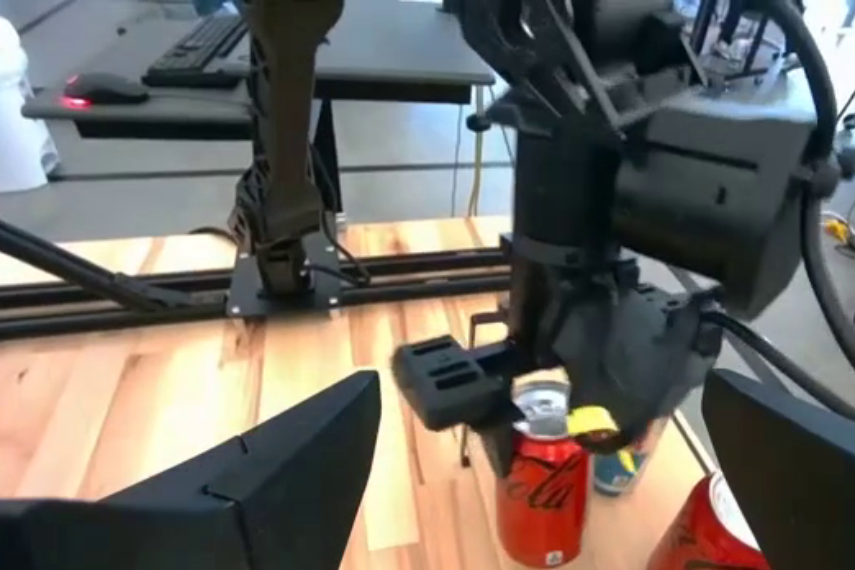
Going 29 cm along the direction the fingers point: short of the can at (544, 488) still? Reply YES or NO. NO
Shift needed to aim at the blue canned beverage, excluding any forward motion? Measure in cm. 8.0 cm to the right and 22.4 cm down should do it.
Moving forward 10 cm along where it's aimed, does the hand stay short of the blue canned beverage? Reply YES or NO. YES
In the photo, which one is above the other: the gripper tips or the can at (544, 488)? In the photo, the gripper tips are above the can at (544, 488).
